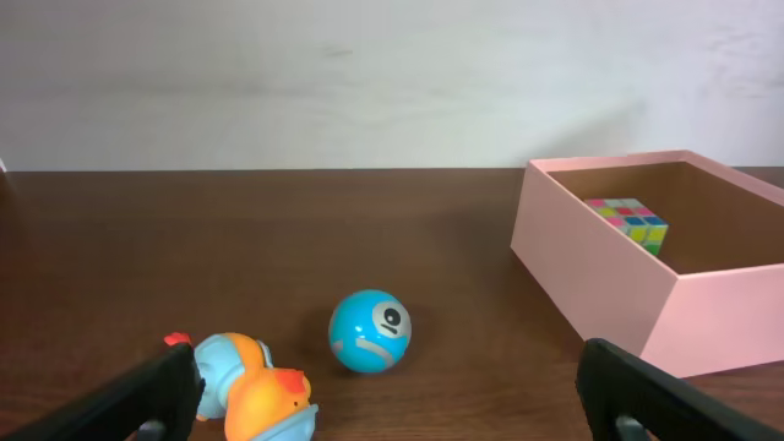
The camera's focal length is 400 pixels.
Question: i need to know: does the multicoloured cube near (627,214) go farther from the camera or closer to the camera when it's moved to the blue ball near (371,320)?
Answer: closer

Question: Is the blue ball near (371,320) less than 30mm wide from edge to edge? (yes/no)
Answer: no

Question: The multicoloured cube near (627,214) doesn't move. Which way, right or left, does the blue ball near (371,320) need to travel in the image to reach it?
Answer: right

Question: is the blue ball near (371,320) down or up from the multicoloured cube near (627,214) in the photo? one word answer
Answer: down

